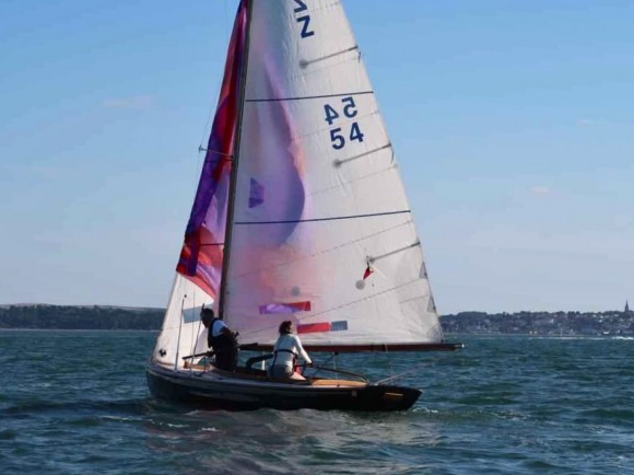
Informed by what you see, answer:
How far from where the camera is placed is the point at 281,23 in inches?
973

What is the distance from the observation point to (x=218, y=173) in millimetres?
25891

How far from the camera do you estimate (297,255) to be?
24.5m

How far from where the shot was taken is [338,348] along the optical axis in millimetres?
24199

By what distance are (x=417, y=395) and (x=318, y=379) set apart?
191 cm

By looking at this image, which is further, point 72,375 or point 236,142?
point 72,375

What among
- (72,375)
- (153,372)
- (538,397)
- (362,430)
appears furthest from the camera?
(72,375)

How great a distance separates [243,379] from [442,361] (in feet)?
115

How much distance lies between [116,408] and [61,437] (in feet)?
15.9

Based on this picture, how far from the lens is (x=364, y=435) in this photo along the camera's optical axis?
21.2 metres

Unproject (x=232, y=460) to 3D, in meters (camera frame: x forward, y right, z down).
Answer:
(18.19, -1.20, 3.15)

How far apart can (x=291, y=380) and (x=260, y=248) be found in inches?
110

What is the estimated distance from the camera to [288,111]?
81.0ft

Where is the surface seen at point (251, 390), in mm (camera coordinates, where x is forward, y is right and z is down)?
(23085, -1170, 2743)

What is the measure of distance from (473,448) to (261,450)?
11.7ft

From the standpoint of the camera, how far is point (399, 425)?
2268 centimetres

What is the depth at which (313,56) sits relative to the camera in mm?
24524

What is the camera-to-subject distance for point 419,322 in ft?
78.9

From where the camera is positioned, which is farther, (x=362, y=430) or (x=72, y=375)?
(x=72, y=375)

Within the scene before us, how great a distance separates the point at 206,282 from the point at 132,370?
60.5 feet

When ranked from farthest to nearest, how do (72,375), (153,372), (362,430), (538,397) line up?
(72,375) > (538,397) > (153,372) > (362,430)

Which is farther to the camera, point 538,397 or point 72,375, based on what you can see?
point 72,375

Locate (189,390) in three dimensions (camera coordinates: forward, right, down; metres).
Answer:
(23.96, -2.38, 2.85)
